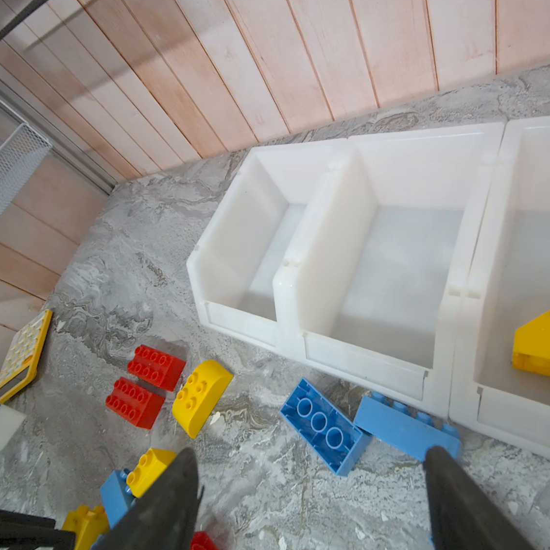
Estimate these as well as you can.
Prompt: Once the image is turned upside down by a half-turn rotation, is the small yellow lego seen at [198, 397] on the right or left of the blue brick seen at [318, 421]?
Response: right

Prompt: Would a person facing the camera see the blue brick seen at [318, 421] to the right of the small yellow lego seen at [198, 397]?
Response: no

